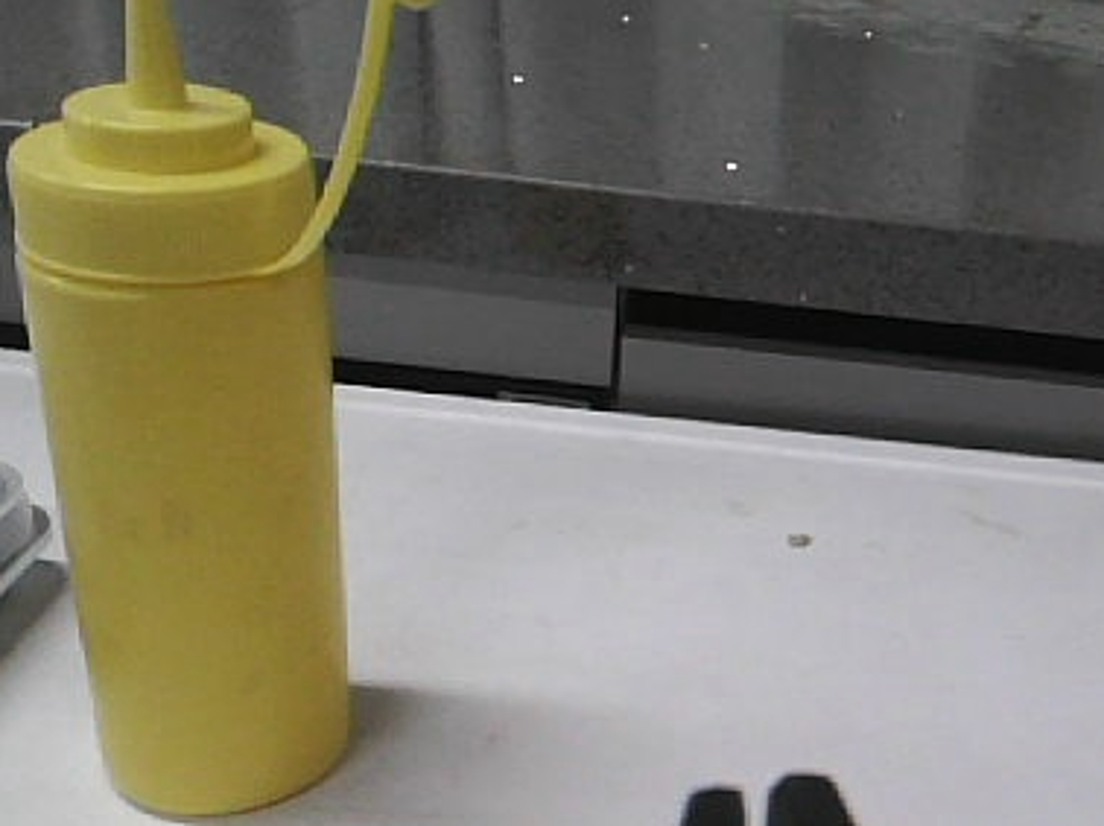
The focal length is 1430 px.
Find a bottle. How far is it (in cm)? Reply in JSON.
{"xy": [185, 477], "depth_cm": 31.8}
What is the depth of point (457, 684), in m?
0.424
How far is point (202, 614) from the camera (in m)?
0.335
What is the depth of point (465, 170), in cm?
55.3
